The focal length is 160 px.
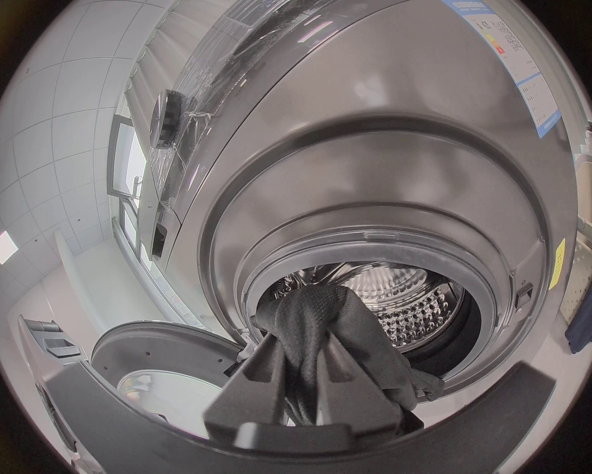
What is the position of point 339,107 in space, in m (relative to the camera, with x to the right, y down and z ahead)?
(0.023, -0.069, 0.069)

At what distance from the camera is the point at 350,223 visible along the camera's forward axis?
0.346ft

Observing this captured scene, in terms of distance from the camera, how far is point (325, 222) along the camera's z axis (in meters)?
0.113

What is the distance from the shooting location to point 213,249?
0.171 metres

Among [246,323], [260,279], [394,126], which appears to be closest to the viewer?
[394,126]

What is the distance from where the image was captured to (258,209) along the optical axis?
0.127 metres

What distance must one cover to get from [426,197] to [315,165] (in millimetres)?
72

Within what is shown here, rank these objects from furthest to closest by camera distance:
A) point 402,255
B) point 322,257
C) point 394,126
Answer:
point 322,257 > point 402,255 > point 394,126

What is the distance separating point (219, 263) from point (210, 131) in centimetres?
14.0

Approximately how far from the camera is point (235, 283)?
0.188 m

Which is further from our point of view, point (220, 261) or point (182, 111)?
point (220, 261)

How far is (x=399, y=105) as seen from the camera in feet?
0.191

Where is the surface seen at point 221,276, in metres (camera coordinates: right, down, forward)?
(-0.096, 0.052, 0.192)

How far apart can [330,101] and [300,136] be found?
0.026 m

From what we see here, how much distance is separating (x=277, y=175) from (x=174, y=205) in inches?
5.28

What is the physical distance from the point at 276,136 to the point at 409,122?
76mm

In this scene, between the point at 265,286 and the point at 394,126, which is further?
the point at 265,286

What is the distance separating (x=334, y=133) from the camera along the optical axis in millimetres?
79

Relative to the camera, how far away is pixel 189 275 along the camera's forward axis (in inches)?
8.54

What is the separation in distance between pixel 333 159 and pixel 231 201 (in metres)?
0.089

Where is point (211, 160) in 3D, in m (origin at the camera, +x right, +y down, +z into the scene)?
(-0.066, -0.060, 0.110)

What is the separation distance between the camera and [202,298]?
0.237 meters

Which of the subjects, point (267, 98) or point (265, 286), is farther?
point (265, 286)
